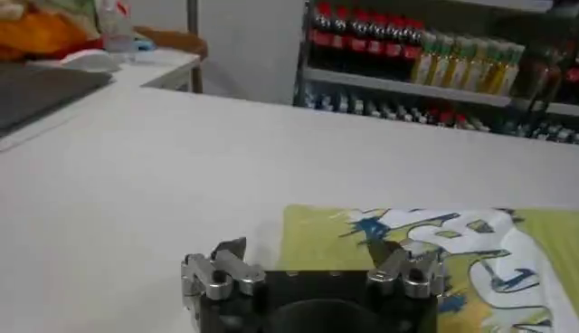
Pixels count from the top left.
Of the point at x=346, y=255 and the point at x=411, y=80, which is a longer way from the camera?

point at x=411, y=80

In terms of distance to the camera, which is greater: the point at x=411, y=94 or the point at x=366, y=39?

point at x=411, y=94

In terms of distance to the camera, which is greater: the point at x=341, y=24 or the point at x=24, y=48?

point at x=341, y=24

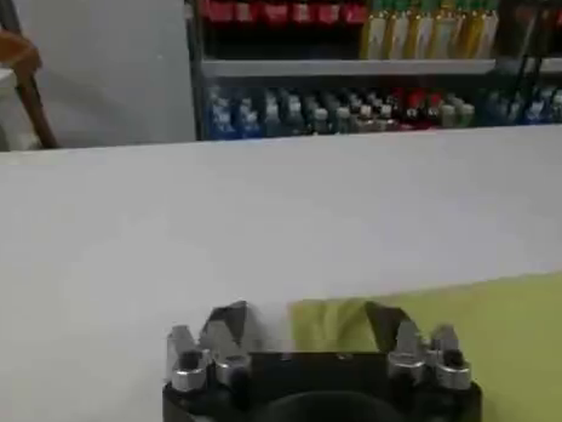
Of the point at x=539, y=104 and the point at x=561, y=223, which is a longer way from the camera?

point at x=539, y=104

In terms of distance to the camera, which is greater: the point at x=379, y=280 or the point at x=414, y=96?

point at x=414, y=96

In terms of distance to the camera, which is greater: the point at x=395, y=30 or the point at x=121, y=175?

point at x=395, y=30

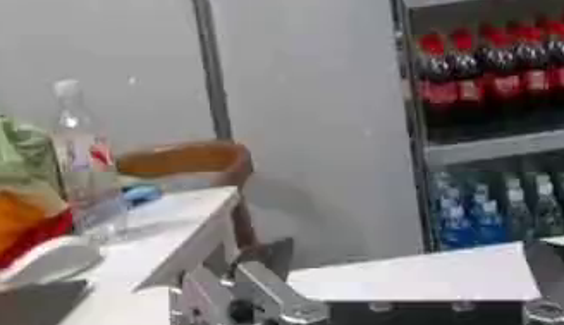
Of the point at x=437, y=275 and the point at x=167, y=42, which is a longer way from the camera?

point at x=167, y=42

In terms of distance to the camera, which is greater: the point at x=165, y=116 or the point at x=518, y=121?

point at x=165, y=116

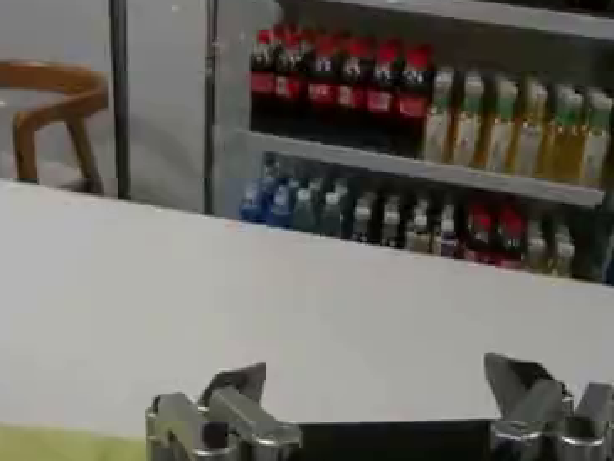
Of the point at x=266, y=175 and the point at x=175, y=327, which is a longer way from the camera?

point at x=266, y=175

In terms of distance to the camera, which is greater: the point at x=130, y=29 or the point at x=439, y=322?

point at x=130, y=29

